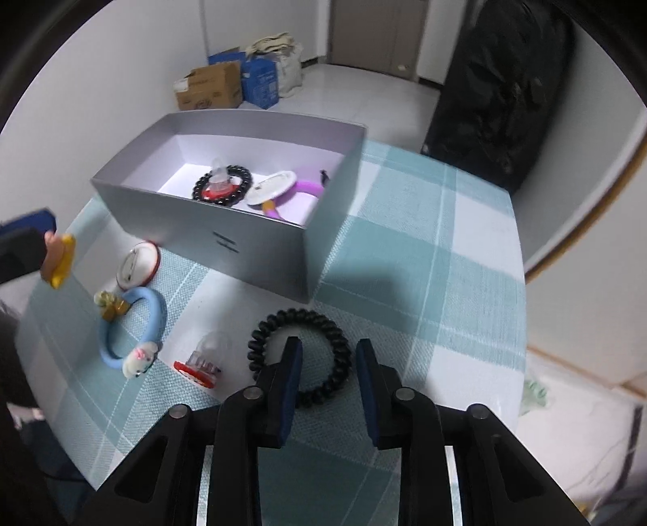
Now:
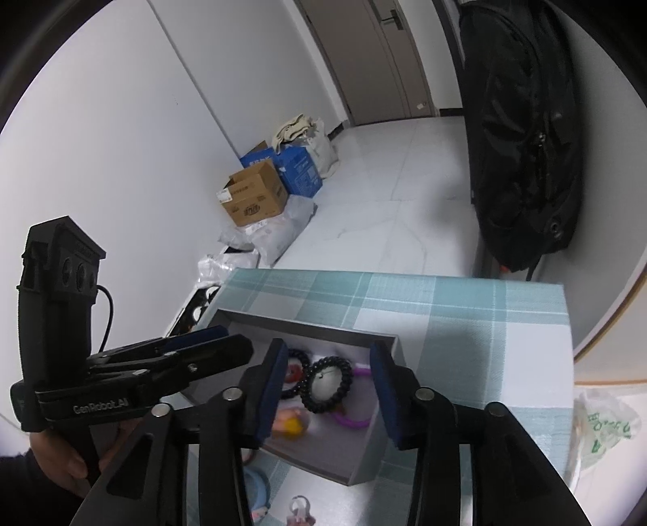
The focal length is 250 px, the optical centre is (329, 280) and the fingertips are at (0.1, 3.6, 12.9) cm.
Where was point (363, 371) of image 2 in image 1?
[307, 185]
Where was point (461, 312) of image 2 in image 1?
[412, 171]
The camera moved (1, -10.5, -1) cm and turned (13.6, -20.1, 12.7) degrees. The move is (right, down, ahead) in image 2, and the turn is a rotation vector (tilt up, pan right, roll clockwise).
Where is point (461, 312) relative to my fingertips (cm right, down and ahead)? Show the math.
Same point in image 1: (412, 171)
Lens distortion: too large to triangulate
Depth ≈ 20.3 cm
Right of the camera ≈ 12.0 cm
Down from the camera ≈ 2.9 cm
From the fingertips = (right, down, depth) - fingertips = (12.0, 2.9, 20.3) - (0.1, 3.6, 12.9) = (11.9, -0.7, 7.4) cm
Would the fingertips close on that exact spot? no
